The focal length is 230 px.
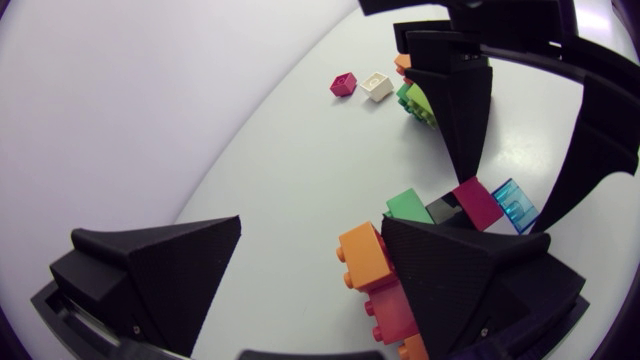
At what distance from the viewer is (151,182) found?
1.736 feet

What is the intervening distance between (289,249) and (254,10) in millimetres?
667

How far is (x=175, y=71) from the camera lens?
0.50 metres

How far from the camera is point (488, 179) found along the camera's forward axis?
0.429 ft

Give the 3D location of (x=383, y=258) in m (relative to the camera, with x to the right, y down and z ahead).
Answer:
(0.035, 0.045, 0.096)

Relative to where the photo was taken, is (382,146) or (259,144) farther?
(259,144)

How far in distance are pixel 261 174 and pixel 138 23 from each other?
0.55 metres

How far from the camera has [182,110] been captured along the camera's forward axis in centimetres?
53.9

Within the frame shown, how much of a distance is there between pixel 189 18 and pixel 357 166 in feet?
1.99

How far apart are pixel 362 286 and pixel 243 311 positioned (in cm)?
18.7

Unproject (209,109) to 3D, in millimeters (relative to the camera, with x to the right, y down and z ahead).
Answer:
(-279, -149, 581)

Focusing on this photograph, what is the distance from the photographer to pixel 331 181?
0.817 ft

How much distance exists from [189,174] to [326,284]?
0.56 metres

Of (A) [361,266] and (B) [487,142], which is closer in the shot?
(A) [361,266]

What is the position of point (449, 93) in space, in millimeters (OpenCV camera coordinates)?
(66, -32, 88)

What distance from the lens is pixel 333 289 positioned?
166 millimetres

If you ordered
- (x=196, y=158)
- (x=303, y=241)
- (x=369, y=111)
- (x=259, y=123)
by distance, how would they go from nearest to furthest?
(x=303, y=241), (x=369, y=111), (x=259, y=123), (x=196, y=158)

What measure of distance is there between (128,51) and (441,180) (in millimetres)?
704

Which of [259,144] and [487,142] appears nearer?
[487,142]

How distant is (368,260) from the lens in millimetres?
99

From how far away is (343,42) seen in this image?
52.0cm

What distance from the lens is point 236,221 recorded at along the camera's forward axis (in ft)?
0.34

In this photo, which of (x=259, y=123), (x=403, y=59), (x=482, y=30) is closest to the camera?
(x=482, y=30)
